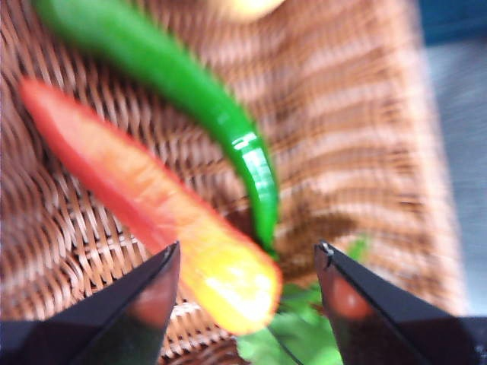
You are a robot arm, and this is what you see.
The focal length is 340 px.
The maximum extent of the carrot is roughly 6 inches.
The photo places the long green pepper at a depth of 6 inches.
